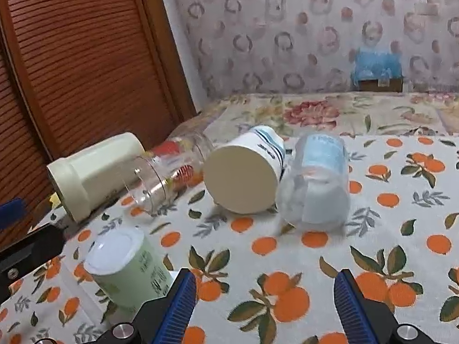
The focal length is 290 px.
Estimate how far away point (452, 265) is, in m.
0.173
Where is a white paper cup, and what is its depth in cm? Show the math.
Position in the image: (242, 171)
Edge pixels: (231, 141), (269, 207)
Size in the image = √((269 − 231)² + (207 − 141)²) = 76 px
True size ≈ 6.9 cm
Depth = focal length × true size ÷ size in the image = 290 × 6.9 ÷ 76 = 26.3 cm
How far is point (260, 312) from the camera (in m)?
0.184
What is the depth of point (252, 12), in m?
1.790
